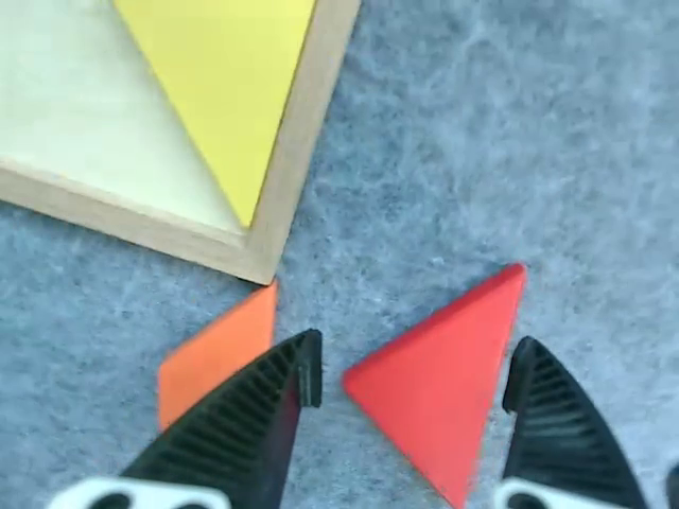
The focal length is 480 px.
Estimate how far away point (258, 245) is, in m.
0.14
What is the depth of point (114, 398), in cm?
16.6
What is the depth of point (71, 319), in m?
0.15
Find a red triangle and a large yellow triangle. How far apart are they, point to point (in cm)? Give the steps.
Red triangle: pixel (425, 387), depth ~ 14.9 cm
Large yellow triangle: pixel (223, 57), depth ~ 11.8 cm
Gap in the image plane ~ 10.5 cm
Depth gap = 14.9 - 11.8 = 3.1 cm
Distance = sqrt(gap in the image plane**2 + depth gap**2) = sqrt(10.5**2 + 3.1**2) = 10.9 cm
